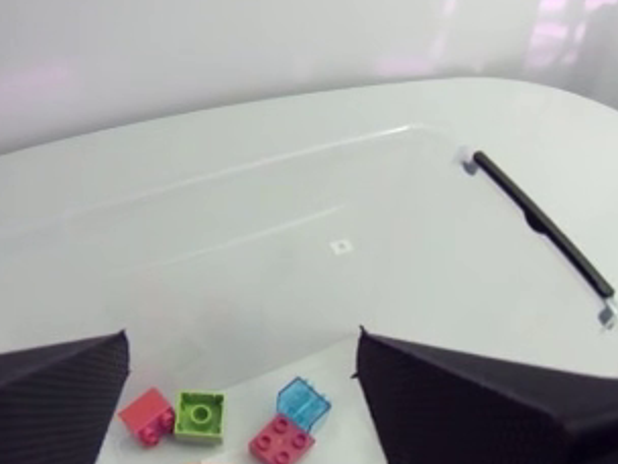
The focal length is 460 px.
Of the surface at x=562, y=261 and the surface at x=285, y=114, which is a longer way from the camera? Tell me briefly. The surface at x=285, y=114, by depth.
At what distance from the camera does the surface at x=114, y=210 appear in m? Answer in a sentence. That's 0.195 m.
Work out which of the surface at x=70, y=440 and the surface at x=375, y=17 is closer to the camera. Tell me briefly. The surface at x=70, y=440.
dist the surface at x=375, y=17 to the surface at x=285, y=114 in m? Tell me briefly. approx 0.194 m
Tell me the distance between the surface at x=562, y=261 and the surface at x=515, y=7. In m, please. Answer in a sentence. They're about 0.652 m apart.
Looking at this photo, what's the depth of the surface at x=76, y=369 in m? Tell me briefly. About 0.073 m.
